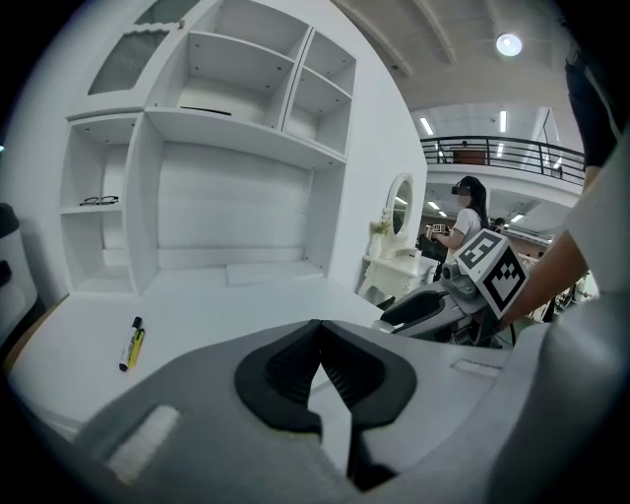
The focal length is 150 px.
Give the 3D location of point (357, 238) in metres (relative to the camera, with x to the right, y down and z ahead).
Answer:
(0.315, -0.071, 1.118)

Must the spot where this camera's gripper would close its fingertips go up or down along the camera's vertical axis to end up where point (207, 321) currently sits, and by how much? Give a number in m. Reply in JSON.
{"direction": "down", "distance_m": 0.121}

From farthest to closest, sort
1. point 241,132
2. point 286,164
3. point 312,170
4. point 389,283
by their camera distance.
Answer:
1. point 389,283
2. point 312,170
3. point 286,164
4. point 241,132

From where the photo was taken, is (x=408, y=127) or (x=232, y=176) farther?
(x=408, y=127)

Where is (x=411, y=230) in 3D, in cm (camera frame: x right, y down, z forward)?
(126.7, -22.9, 178.1)

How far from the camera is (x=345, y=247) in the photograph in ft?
3.460

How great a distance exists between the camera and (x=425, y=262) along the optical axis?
132.5 cm

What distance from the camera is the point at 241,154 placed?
1.759ft

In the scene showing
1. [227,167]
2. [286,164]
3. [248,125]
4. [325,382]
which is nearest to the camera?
[325,382]

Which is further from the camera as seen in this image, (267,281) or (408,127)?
(408,127)

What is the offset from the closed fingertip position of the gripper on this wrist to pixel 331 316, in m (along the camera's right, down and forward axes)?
(0.033, 0.143, 0.292)

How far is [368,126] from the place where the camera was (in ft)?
2.908

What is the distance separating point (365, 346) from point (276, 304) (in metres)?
0.399

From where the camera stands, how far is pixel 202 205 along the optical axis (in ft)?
1.659

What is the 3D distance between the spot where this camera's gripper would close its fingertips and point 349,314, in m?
0.355

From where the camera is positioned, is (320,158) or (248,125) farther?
(320,158)

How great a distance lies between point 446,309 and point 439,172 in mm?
4379

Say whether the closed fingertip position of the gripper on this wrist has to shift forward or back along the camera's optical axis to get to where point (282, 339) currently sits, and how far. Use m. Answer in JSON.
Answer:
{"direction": "back", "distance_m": 0.037}

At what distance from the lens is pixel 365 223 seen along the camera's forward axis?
113.1 cm

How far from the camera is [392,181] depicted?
1231mm

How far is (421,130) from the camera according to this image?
11.406ft

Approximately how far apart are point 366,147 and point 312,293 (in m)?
1.055

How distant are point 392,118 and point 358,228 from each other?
44.50 inches

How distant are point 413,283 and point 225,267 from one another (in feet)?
3.790

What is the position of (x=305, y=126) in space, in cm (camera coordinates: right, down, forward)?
(-5.8, -62.9, 64.2)

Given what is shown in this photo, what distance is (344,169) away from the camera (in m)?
0.571

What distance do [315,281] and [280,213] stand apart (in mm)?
373
